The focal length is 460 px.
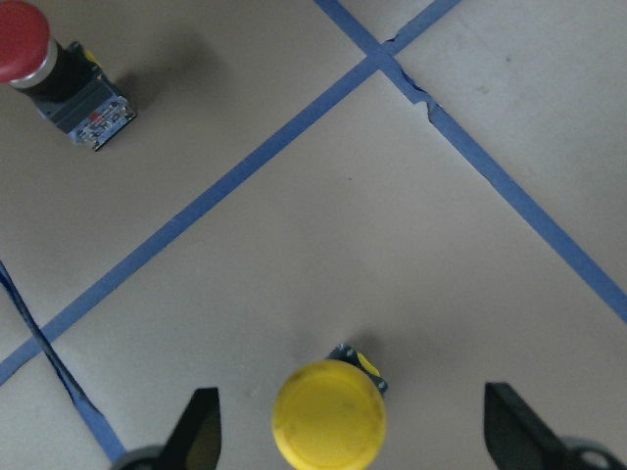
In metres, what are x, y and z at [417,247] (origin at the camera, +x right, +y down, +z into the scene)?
(0.053, 0.006, 0.238)

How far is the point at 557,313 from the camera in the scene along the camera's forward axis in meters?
0.226

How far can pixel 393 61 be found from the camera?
25.7 centimetres

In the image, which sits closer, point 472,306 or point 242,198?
point 472,306

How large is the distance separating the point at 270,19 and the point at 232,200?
0.367ft

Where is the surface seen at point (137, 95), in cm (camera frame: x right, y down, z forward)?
(-10.5, -8.3, 27.0)

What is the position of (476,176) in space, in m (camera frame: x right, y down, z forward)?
(0.085, -0.031, 0.241)

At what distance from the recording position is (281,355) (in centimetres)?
23.6

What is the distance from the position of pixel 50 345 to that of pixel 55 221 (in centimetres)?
7.0

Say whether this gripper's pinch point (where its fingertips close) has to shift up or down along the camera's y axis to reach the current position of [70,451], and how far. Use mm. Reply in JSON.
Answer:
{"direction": "down", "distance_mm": 57}

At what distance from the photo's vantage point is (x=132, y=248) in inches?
10.03

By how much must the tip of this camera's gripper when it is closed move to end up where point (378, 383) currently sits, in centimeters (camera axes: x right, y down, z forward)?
(1.8, 1.3, 5.6)

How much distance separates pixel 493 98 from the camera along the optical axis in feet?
0.813

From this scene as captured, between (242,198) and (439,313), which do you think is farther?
(242,198)

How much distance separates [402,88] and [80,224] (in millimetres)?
198

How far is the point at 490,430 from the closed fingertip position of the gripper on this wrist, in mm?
47

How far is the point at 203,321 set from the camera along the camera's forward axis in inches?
9.59

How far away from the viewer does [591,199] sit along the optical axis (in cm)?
23.3

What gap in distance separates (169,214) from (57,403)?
0.118 metres

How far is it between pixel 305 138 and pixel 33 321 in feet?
0.601

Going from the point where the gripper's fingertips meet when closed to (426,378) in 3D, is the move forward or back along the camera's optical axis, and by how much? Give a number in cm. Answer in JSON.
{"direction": "forward", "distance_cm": 6.7}

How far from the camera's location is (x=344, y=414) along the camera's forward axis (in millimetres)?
166

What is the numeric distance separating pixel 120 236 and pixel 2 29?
11.2 cm

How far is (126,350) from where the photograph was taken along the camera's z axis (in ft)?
0.805
